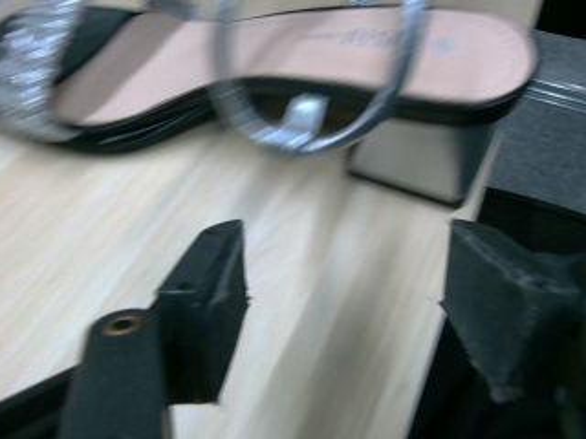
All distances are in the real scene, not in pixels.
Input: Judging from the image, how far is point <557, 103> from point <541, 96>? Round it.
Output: The distance separating point <557, 103> and point <541, 96> is roughly 4 centimeters.
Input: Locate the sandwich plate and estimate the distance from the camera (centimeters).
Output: I don't see any sandwich plate in this image.
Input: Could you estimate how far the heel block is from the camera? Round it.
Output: In camera coordinates, the heel block has a depth of 16 centimeters.
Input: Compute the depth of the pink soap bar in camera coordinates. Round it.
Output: The camera can't see the pink soap bar from here.
